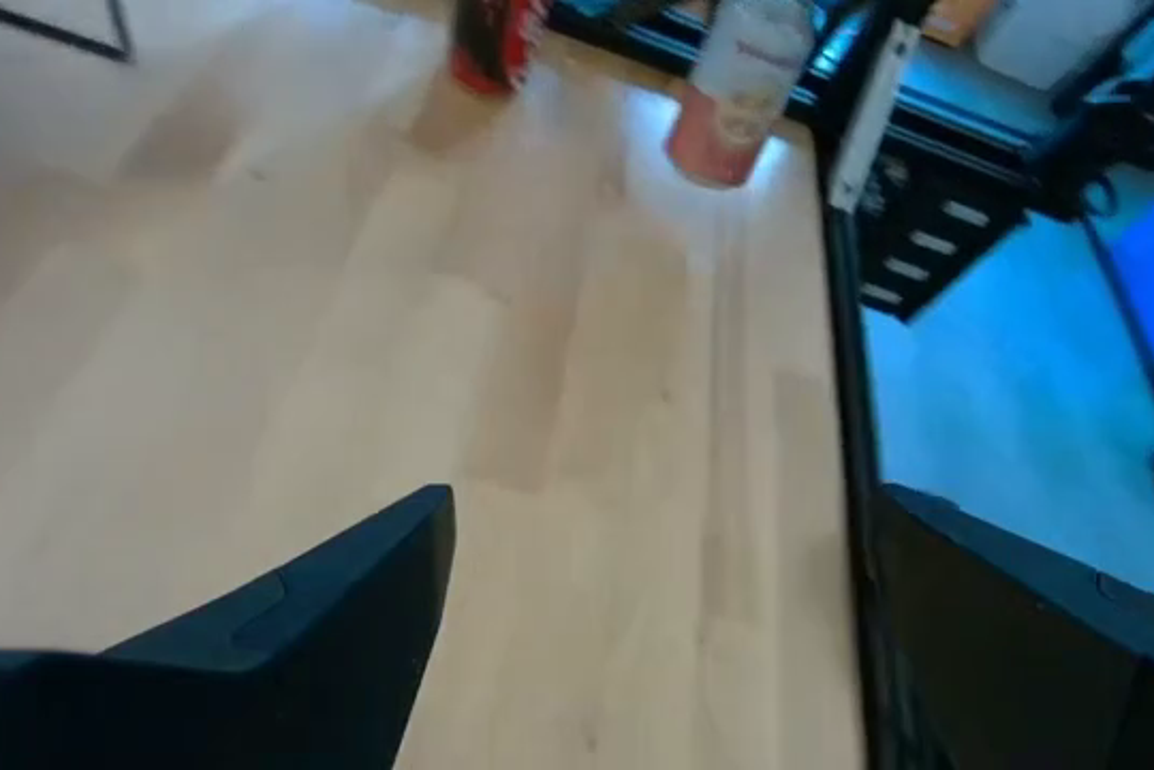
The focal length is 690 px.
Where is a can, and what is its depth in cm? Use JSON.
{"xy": [505, 50], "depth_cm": 49.2}
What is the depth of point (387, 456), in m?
0.35
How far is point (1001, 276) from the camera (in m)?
2.14
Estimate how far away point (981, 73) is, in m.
3.04
